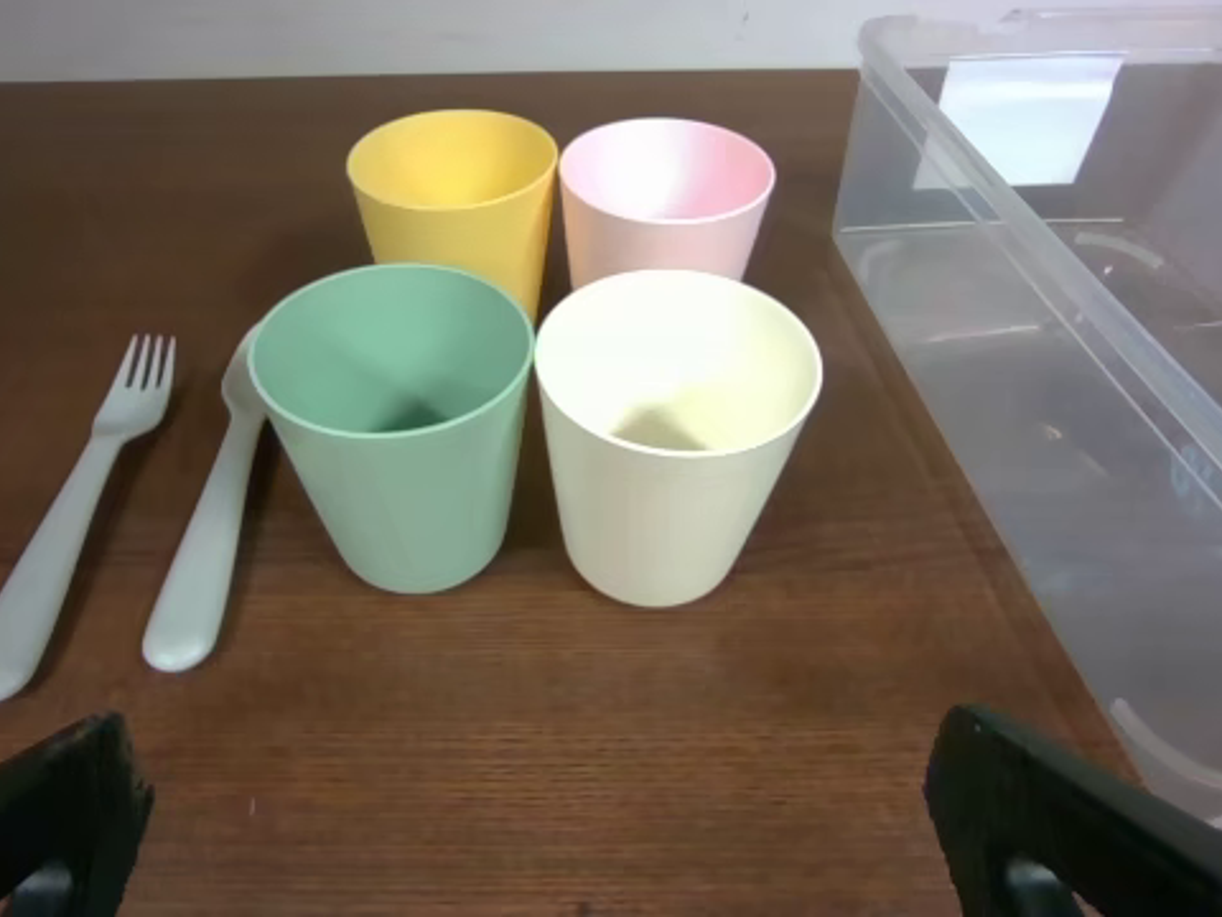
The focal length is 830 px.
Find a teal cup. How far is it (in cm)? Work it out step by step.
Pixel: (393, 347)
Endpoints: (359, 573), (403, 266)
Apparent span = sqrt((403 - 359)**2 + (573 - 266)**2) = 310 px
Actual span ~ 9.7 cm
Distance = focal length * actual span / apparent span = 830 * 9.7 / 310 = 26.0 cm
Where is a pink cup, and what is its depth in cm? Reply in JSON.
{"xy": [663, 177], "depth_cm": 32.9}
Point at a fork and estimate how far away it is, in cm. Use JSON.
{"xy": [14, 635], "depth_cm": 25.2}
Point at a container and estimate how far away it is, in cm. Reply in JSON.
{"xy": [1098, 199], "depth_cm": 41.0}
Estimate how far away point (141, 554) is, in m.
0.284
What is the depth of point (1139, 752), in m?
0.232
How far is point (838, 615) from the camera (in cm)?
26.5
